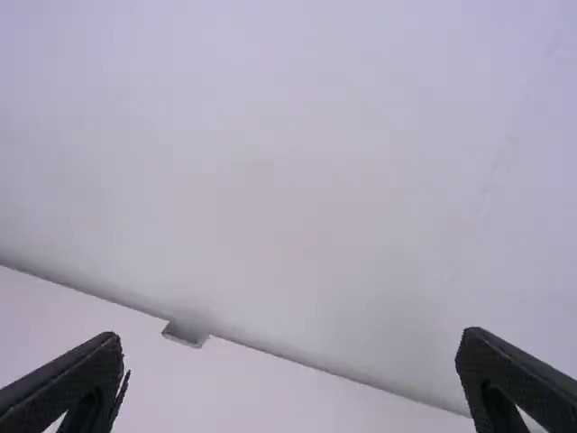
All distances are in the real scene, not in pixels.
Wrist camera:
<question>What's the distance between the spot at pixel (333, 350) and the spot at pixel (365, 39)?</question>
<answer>Approximately 40.9 centimeters.</answer>
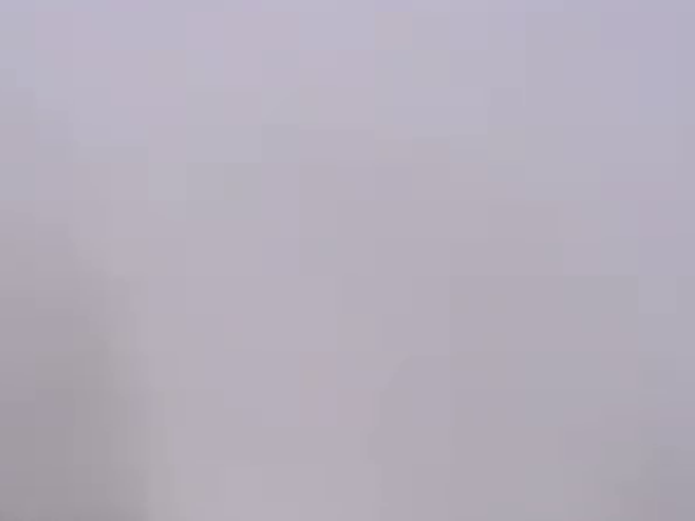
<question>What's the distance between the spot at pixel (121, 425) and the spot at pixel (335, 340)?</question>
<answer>Approximately 14.3 centimeters.</answer>
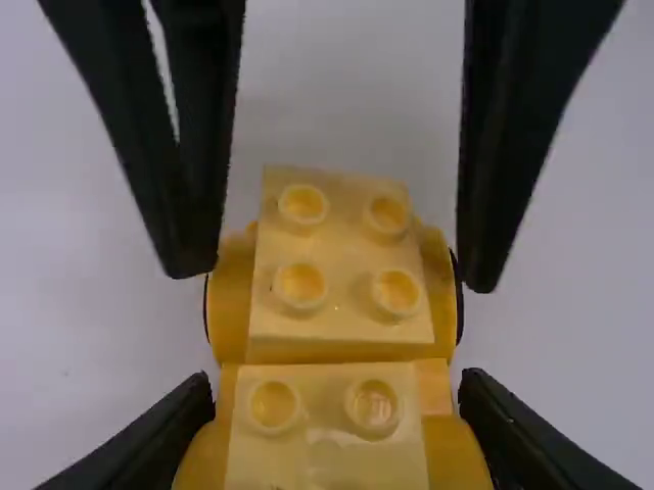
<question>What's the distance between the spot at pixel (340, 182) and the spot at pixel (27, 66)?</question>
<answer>Approximately 19.8 centimeters.</answer>
